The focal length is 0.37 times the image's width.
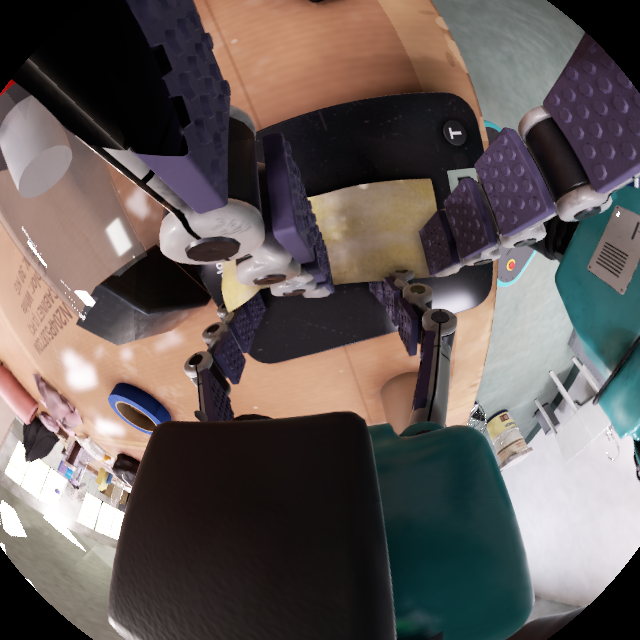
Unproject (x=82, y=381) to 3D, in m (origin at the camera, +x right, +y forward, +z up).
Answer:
(-0.446, 0.272, -0.115)

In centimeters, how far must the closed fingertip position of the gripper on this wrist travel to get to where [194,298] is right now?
9.1

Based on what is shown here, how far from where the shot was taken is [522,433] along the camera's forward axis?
2.348 m

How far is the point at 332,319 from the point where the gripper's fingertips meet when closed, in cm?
3.5

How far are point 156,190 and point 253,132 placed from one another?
2.5 centimetres

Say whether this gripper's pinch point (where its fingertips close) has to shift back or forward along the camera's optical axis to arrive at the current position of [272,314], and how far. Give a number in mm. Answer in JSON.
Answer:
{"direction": "forward", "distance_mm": 26}

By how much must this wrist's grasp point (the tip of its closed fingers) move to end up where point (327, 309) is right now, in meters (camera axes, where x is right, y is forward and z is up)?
(0.009, 0.024, -0.009)

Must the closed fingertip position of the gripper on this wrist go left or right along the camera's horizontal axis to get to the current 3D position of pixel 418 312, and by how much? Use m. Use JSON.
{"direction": "right", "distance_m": 0.047}

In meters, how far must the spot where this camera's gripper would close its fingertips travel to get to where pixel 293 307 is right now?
0.028

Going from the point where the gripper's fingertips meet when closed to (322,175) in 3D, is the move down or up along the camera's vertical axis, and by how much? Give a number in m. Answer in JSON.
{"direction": "up", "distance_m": 0.068}

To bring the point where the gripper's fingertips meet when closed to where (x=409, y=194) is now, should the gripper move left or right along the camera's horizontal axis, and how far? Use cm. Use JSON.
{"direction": "right", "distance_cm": 5.2}

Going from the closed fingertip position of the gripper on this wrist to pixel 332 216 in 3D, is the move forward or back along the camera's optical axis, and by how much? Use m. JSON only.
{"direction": "back", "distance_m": 0.022}

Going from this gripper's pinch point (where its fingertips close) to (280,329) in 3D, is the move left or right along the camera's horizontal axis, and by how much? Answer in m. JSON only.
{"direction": "left", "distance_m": 0.027}

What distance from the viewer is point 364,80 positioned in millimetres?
94

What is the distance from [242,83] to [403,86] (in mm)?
106

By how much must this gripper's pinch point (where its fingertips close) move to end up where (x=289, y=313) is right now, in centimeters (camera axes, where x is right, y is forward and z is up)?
(-1.9, 2.5, -1.1)

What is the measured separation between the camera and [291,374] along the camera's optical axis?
23.8 cm

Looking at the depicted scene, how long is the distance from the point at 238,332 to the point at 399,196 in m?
0.116

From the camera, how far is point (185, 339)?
211 mm

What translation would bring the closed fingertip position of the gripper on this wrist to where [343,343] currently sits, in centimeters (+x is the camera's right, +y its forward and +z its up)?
(2.3, 4.3, -3.5)
